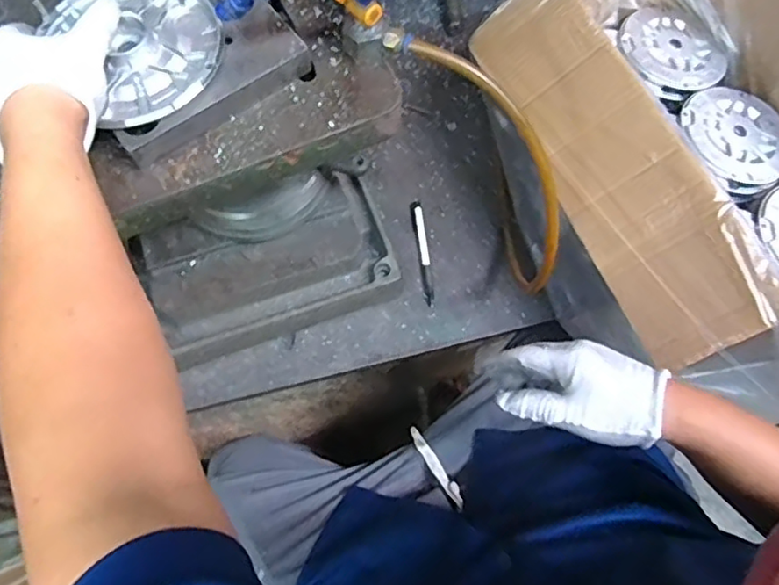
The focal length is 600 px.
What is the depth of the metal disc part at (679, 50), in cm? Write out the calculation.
Opposite edges: (621, 53), (725, 53)
True size ≈ 13.2 cm
Apparent size = 725 - 621 = 104 px
Depth = focal length · true size / apparent size = 600 · 13.2 / 104 = 76.2 cm
